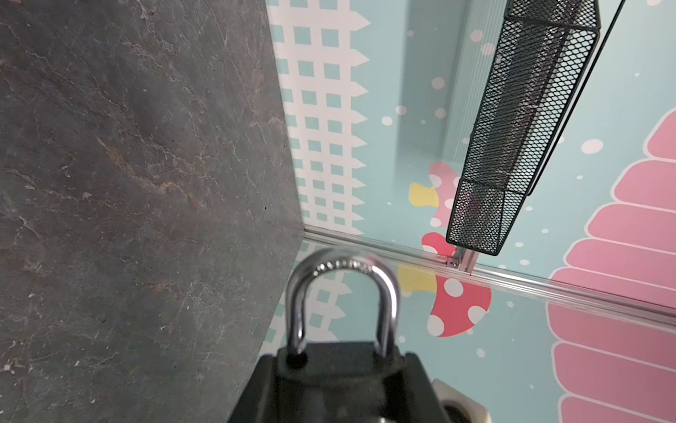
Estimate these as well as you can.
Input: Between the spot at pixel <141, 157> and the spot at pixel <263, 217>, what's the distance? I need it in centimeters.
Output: 33.4
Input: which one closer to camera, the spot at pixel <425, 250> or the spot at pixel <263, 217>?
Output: spot at pixel <263, 217>
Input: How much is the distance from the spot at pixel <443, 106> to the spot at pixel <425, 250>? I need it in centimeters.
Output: 42.2
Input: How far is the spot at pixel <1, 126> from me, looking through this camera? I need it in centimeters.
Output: 22.2
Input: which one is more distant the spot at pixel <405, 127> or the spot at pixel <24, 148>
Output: spot at pixel <405, 127>
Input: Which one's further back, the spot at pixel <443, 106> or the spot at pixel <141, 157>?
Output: spot at pixel <443, 106>
